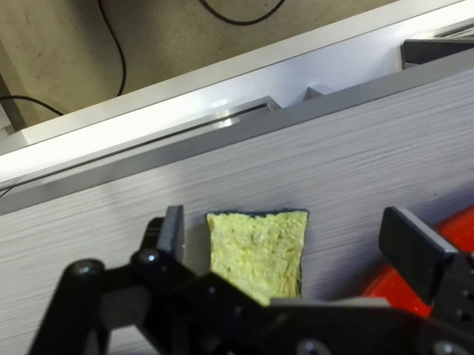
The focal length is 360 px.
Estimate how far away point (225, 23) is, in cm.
101.1
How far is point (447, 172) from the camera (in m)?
0.187
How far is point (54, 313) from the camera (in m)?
0.091
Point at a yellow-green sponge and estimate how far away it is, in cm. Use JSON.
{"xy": [258, 252], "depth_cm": 18.5}
